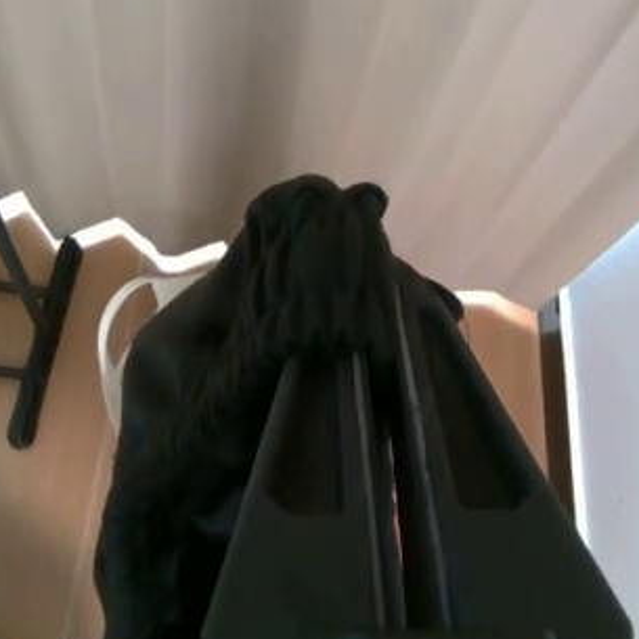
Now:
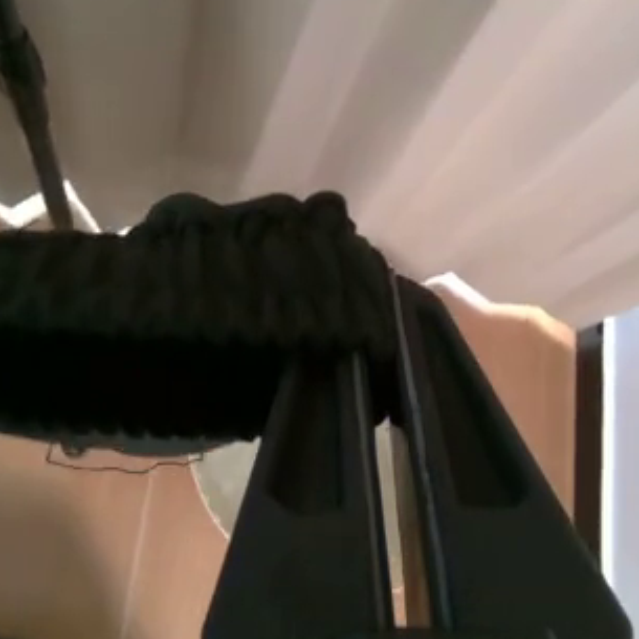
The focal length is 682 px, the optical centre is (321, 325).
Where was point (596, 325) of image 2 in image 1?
[552, 302]
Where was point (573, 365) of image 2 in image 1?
[536, 350]
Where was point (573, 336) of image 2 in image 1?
[534, 318]
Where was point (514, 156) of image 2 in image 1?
[407, 91]
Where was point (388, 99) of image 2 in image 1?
[273, 36]
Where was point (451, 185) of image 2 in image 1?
[362, 139]
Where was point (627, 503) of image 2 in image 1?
[595, 470]
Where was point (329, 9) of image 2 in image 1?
out of view
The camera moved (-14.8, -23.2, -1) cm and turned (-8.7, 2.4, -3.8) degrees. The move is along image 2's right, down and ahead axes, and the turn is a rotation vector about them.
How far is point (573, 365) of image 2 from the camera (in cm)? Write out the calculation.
Same point in image 1: (536, 350)
Lens distortion: small
Corrected for the turn = (536, 350) rotated by (8.7, -2.4, 3.8) degrees = (507, 260)
Disparity in y = 260 - 365 = -105 px
Pixels from centre = 260 - 325 = -65 px
Depth = (focal length · move down - pixels from centre · move ahead) / disparity = (682 · (-23.2) - (-65) · (-1)) / (-105) = (-15822.4 - 65) / (-105) = -15887.4 / (-105) = 151.3 cm
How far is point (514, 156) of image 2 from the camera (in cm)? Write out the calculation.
Same point in image 1: (407, 91)
Lens distortion: small
Corrected for the turn = (407, 91) rotated by (8.7, -2.4, 3.8) degrees = (403, -25)
Disparity in y = -25 - 156 = -181 px
Pixels from centre = -25 - 325 = -350 px
Depth = (focal length · move down - pixels from centre · move ahead) / disparity = (682 · (-23.2) - (-350) · (-1)) / (-181) = (-15822.4 - 350) / (-181) = -16172.4 / (-181) = 89.4 cm
